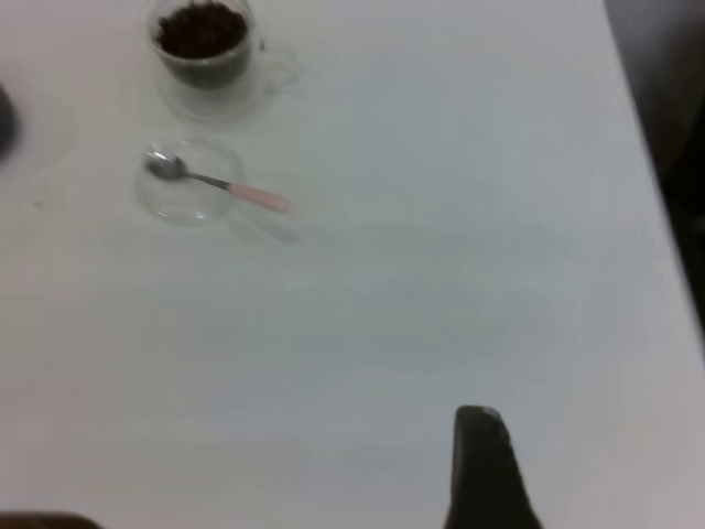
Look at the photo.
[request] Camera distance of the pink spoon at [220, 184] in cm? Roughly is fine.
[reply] Roughly 56 centimetres.
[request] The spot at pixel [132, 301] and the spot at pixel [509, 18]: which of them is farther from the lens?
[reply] That's the spot at pixel [509, 18].
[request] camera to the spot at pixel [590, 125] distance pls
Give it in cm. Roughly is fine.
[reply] The spot at pixel [590, 125] sits about 59 centimetres away.
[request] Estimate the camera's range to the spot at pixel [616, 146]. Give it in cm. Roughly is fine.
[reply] That's 58 centimetres.
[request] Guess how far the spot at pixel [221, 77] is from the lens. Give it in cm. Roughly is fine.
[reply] Looks like 57 centimetres.
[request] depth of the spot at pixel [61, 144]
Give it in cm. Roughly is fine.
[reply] The spot at pixel [61, 144] sits about 58 centimetres away.
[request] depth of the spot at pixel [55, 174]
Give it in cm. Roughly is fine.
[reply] Roughly 56 centimetres.
